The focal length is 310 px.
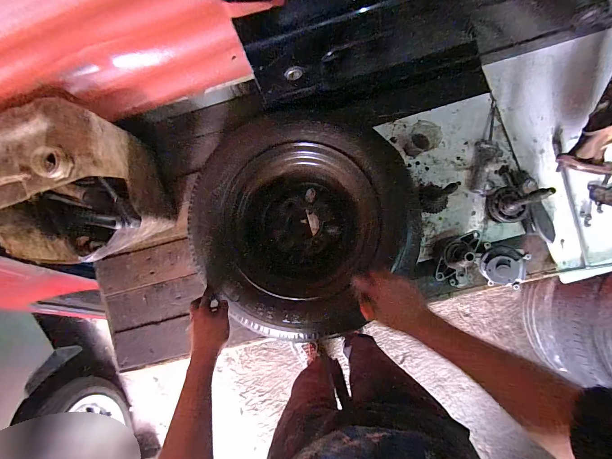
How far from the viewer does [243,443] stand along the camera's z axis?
1.362 metres

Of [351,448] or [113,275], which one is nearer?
[351,448]

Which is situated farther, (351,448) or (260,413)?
(260,413)

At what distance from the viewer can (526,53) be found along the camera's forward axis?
76.6 cm

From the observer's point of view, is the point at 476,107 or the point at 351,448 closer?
the point at 351,448

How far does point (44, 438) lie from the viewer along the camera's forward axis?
1102 mm

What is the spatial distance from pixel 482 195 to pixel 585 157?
211 millimetres

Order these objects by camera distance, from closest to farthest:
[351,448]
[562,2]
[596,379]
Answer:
[351,448] < [562,2] < [596,379]

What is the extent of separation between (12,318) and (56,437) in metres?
0.457

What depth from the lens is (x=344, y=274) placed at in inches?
26.63

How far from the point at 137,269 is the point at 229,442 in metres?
1.006

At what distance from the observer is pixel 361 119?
75.6 centimetres

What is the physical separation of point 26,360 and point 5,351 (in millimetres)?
81

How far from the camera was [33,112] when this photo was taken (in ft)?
1.772

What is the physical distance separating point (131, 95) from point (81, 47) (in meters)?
0.132

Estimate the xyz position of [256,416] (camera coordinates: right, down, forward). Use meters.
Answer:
(-0.216, 0.812, 1.369)

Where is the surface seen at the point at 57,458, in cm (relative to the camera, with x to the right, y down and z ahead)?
(-88.7, 81.6, 112.2)

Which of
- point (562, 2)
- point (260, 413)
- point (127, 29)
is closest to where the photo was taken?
point (127, 29)

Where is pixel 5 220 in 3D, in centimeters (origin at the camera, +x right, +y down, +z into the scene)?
(-61.3, -1.8, 64.1)

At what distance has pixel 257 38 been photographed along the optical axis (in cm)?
48.9

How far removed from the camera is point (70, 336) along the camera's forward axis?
1.342m

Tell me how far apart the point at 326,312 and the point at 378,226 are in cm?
20.8

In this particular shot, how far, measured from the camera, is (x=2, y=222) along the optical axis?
638mm
